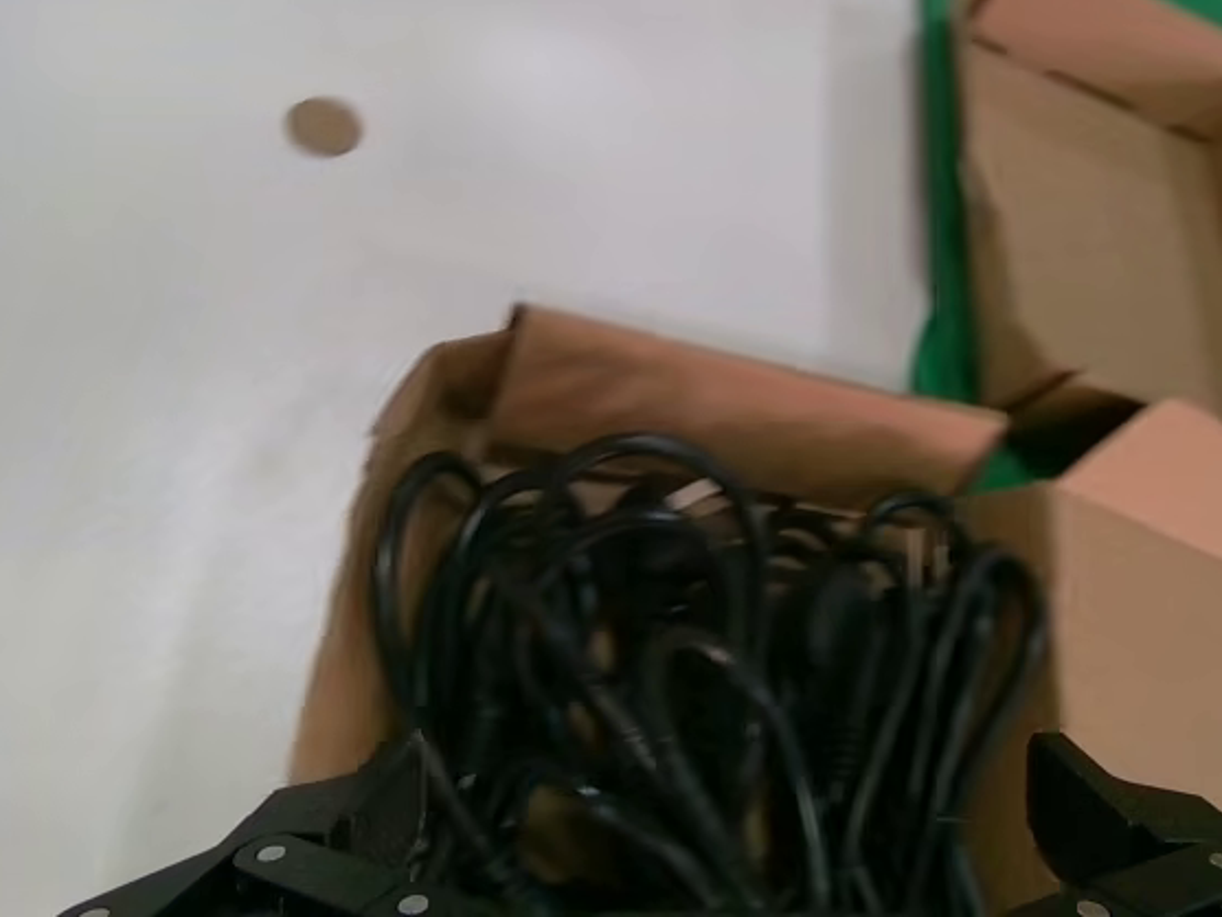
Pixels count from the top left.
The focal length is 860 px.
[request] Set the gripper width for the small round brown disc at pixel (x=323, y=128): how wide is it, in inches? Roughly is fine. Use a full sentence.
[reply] The small round brown disc at pixel (x=323, y=128) is approximately 1 in in width.
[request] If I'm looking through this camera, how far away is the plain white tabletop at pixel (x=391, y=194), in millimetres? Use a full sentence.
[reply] Relative to the camera, the plain white tabletop at pixel (x=391, y=194) sits at a depth of 318 mm.
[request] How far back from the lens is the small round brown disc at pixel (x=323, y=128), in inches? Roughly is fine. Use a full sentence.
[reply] The small round brown disc at pixel (x=323, y=128) has a depth from the camera of 13 in.
